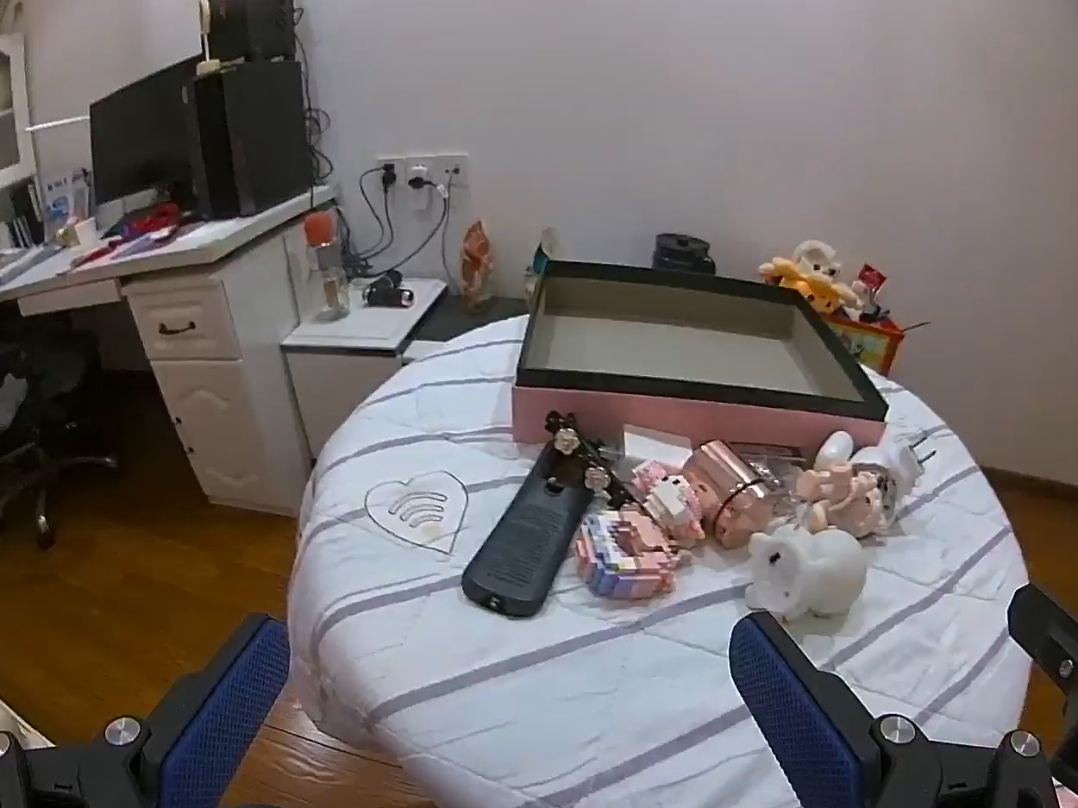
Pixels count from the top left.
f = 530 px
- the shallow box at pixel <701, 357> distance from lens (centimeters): 46.8
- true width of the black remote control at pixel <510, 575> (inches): 1.7
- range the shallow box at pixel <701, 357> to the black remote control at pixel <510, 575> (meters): 0.312
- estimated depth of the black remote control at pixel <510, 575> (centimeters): 27.0
